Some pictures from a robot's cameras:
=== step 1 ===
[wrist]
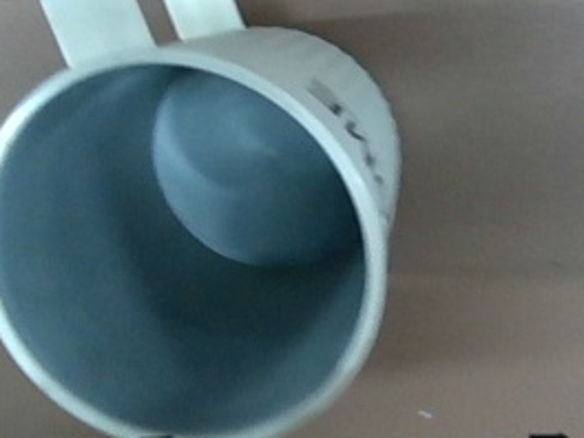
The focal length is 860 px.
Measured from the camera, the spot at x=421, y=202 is 26 cm away.
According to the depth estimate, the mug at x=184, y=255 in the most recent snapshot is 27 cm from the camera.
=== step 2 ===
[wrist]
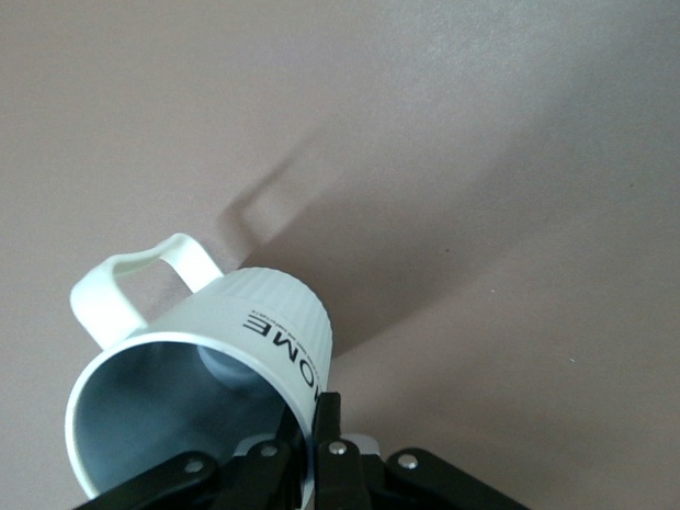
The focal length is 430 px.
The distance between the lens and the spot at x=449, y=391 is 24 cm.
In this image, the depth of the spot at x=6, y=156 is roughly 24 cm.
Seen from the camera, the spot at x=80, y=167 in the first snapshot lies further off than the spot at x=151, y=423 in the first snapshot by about 4 cm.
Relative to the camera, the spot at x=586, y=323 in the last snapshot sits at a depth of 22 cm.
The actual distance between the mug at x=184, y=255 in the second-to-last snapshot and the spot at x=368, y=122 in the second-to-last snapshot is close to 8 cm.
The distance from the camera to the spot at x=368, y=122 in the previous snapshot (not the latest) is 21 cm.
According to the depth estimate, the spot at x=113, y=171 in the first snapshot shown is 25 cm from the camera.
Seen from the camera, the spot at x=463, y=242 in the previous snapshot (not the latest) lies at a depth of 26 cm.
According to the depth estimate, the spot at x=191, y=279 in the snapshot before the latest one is 26 cm from the camera.
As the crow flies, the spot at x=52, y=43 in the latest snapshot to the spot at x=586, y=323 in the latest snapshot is 31 cm.
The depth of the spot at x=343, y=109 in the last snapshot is 21 cm.
